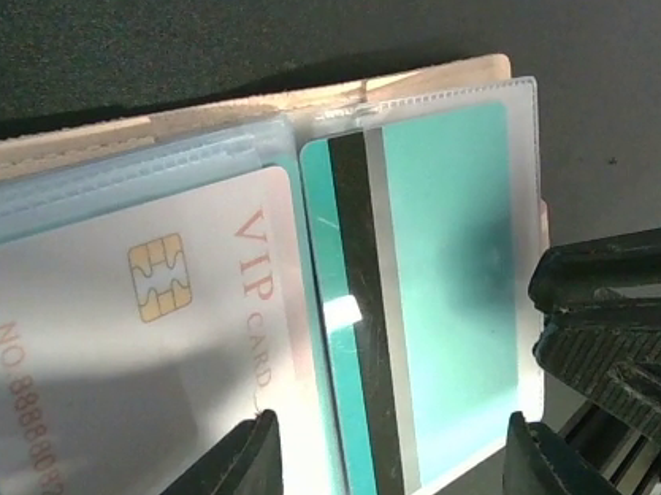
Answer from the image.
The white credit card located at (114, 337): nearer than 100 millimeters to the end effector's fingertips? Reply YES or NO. YES
